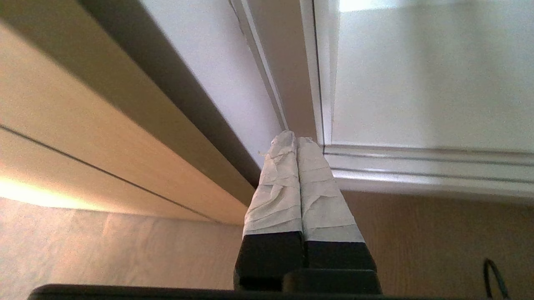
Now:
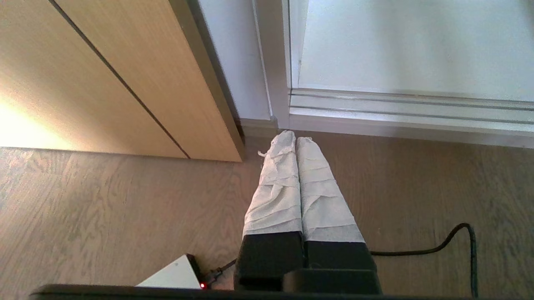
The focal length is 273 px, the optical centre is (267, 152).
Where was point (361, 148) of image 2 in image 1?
[404, 210]
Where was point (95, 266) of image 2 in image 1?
out of view
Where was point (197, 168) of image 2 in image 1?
[229, 231]
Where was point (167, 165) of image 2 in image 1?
[199, 228]
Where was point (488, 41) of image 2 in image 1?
out of view
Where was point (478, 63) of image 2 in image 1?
out of view
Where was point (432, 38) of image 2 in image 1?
[485, 79]
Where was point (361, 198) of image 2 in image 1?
[405, 270]
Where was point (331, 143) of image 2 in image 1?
[369, 203]
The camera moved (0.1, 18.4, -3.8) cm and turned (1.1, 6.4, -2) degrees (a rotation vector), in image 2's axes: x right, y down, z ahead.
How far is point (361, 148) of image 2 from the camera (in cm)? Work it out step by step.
Match in image 1: (404, 210)
Lens distortion: small
With the camera's turn undone = (404, 210) rotated by (-1.1, -6.4, 2) degrees = (366, 217)
Shift in y = 217 − 148 = 69 px
Pixels from centre = 217 − 152 = 65 px
Depth = (focal length × move down − pixels from centre × move ahead) ÷ shift = (273 × 18.4 − 65 × (-3.8)) ÷ 69 = (5023.2 − (-247)) ÷ 69 = 5270.2 ÷ 69 = 76.4 cm
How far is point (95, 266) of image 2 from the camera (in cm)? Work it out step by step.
Match in image 1: out of view, so can't triangulate
Depth by eye ≈ 67.5 cm
